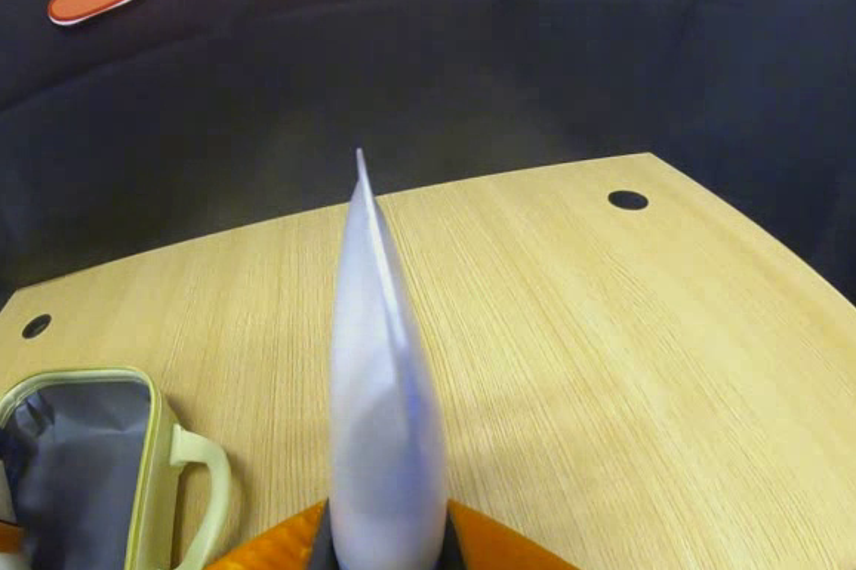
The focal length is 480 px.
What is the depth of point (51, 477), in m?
0.344
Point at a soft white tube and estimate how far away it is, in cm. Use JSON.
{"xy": [381, 407], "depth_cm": 10.2}
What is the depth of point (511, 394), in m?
0.379
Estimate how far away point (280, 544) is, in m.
0.115
